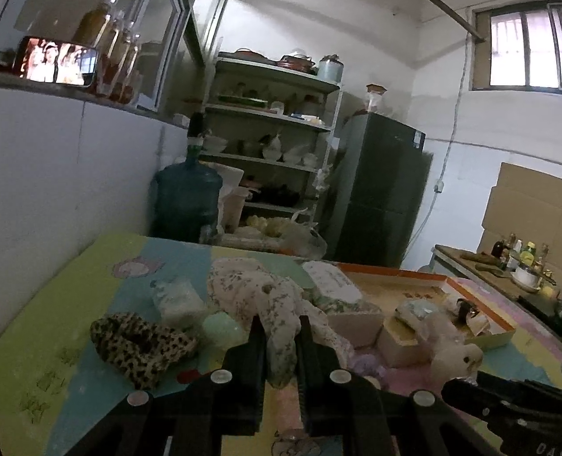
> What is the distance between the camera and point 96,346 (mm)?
The camera is 178 mm from point 96,346.
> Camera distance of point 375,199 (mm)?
It's roughly 2037 mm from the lens.
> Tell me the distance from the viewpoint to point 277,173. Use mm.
Point 277,173 sits about 2257 mm away.
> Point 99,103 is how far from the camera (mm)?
Looks like 390 mm.
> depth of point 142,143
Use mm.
Estimated at 731 mm.
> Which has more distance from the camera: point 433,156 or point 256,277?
Looks like point 433,156.
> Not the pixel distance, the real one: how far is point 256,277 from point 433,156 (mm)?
Estimated: 2446 mm.
